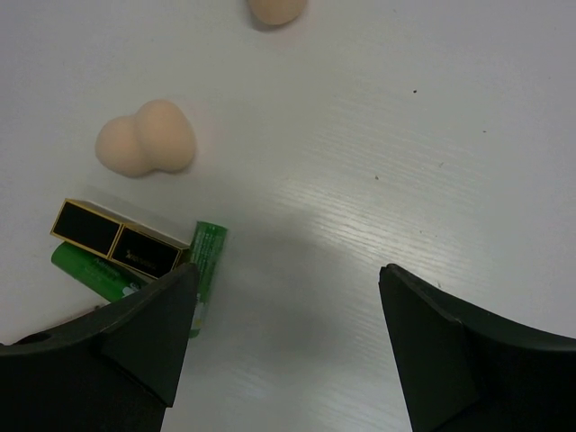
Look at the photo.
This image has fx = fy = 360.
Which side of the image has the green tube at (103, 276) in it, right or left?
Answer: Left
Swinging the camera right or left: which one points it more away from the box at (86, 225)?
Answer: Right
